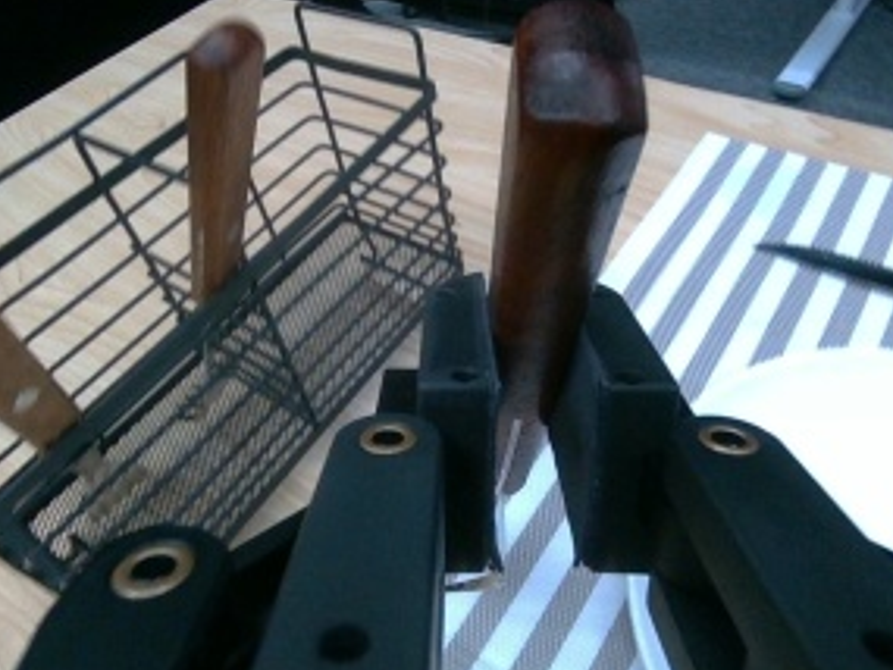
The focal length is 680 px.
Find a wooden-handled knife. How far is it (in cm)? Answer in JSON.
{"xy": [224, 61], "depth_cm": 14.1}
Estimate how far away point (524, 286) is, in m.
0.079
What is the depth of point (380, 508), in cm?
6.0
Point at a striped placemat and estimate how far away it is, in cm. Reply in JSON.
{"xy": [734, 308], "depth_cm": 33.1}
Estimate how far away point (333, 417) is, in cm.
31.7
